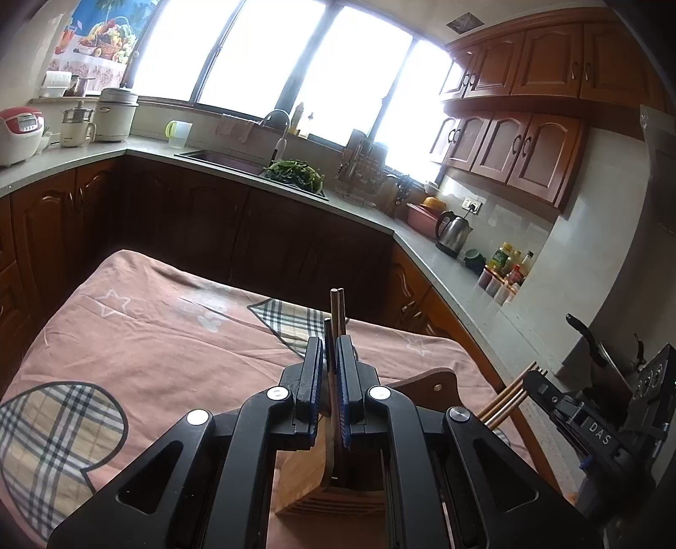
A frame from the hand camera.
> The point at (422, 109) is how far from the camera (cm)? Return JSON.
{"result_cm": 160.4}
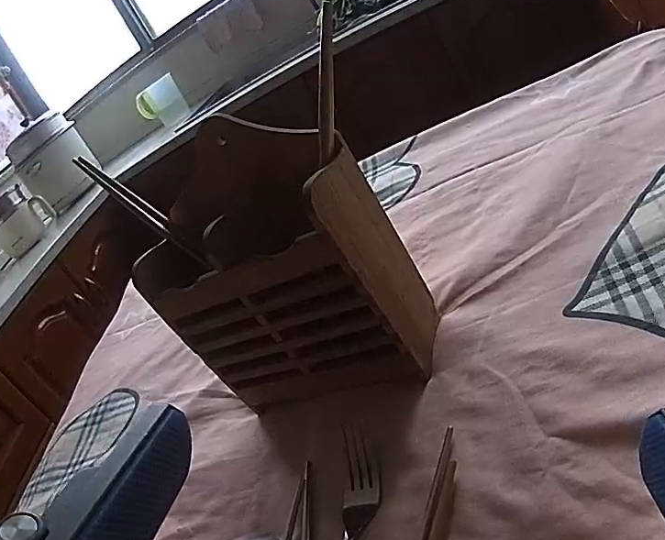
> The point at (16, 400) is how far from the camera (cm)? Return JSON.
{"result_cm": 112.3}
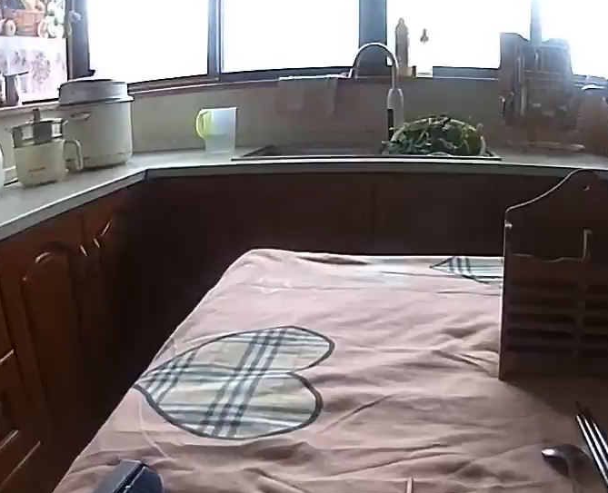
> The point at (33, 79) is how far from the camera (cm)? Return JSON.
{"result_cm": 210.3}
